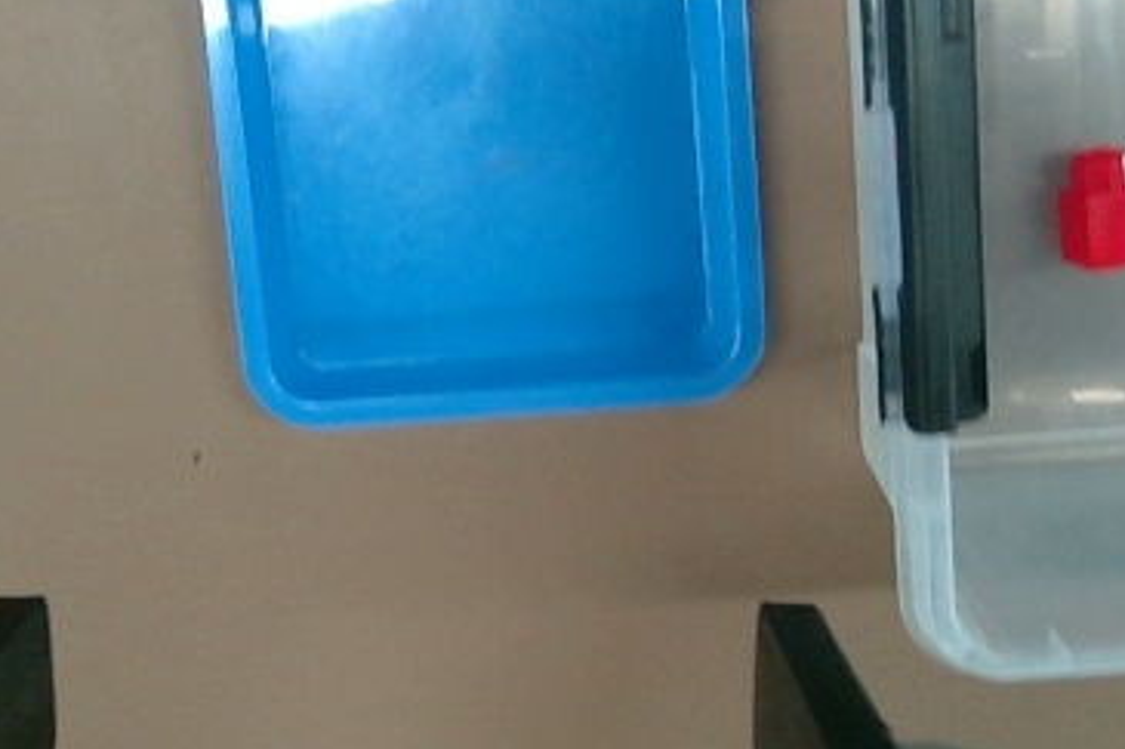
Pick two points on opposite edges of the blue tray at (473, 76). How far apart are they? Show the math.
Physical size ≈ 26.5 cm
Edges: (214, 102), (748, 49)
Size in pixels = √((748 - 214)² + (102 - 49)²) = 537 px
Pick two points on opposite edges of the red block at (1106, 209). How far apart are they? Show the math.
Physical size ≈ 6.0 cm
Edges: (1106, 146), (1106, 269)
Size in pixels = 269 - 146 = 123 px
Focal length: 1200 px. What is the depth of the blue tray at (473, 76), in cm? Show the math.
Depth = focal length · physical size / size in pixels = 1200 · 26.5 / 537 = 59.2 cm
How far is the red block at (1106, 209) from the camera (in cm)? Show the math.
Depth = focal length · physical size / size in pixels = 1200 · 6.0 / 123 = 58.5 cm
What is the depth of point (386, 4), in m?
0.61
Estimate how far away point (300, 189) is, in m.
0.62
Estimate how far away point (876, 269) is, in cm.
46.4
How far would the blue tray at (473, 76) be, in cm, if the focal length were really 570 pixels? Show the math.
Depth = focal length · physical size / size in pixels = 570 · 26.5 / 537 = 28.1 cm
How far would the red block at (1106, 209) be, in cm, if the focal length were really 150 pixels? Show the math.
Depth = focal length · physical size / size in pixels = 150 · 6.0 / 123 = 7.3 cm
